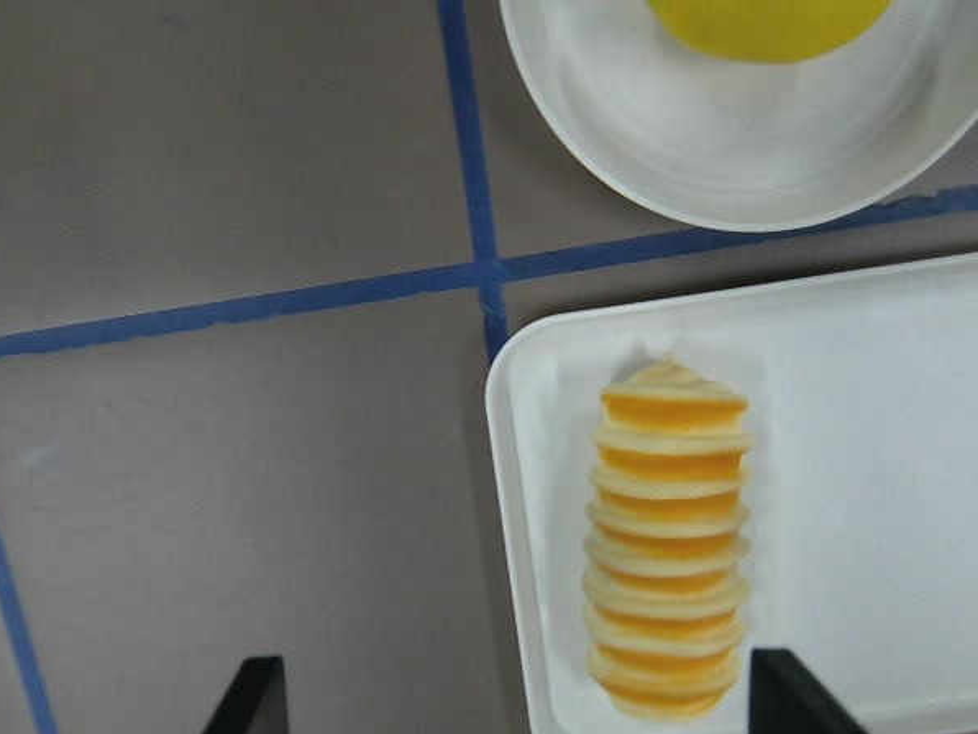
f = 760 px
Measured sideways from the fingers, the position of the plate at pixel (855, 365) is 16 centimetres right.
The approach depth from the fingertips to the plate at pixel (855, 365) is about 17 centimetres.
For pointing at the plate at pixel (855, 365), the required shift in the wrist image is up.
